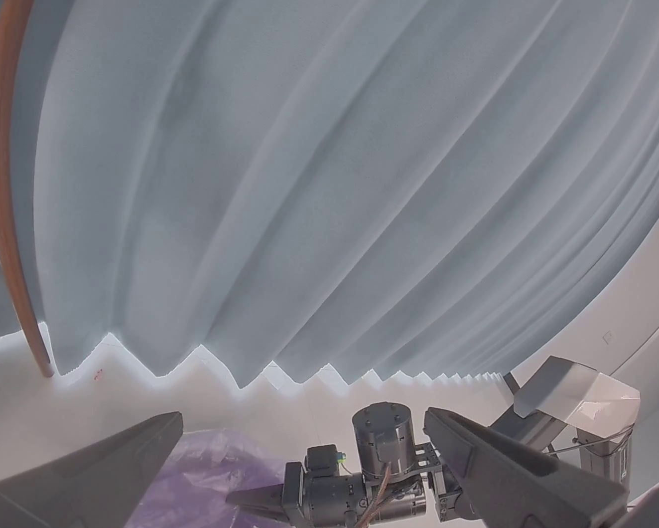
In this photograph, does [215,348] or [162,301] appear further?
[215,348]

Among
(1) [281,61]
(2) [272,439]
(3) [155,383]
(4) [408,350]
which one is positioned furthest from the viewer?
(4) [408,350]

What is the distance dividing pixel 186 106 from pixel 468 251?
0.60 meters

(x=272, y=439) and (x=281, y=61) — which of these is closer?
(x=281, y=61)

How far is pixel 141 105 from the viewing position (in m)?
0.21

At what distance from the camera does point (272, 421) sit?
55.9cm

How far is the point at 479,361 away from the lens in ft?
4.24

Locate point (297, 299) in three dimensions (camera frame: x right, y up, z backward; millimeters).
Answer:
(-55, -60, -436)

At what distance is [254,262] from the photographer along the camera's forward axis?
0.45m

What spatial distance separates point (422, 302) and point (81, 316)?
726mm

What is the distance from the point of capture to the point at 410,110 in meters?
0.31

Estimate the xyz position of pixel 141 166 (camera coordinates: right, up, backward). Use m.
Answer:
(-0.242, 0.135, -0.278)

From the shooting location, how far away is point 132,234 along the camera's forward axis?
326 millimetres

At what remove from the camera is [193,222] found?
29.7cm

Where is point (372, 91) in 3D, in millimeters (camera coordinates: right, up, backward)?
(64, 236, -321)

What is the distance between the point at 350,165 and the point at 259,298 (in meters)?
0.28

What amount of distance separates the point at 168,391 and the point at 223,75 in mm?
579

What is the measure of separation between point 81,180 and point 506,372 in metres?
2.61

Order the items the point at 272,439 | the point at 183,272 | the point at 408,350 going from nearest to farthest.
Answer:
the point at 183,272
the point at 272,439
the point at 408,350

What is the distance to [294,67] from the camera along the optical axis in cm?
21.7

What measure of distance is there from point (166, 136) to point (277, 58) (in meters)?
0.16

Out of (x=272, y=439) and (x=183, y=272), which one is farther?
(x=272, y=439)

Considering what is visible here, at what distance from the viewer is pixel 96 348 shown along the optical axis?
398mm
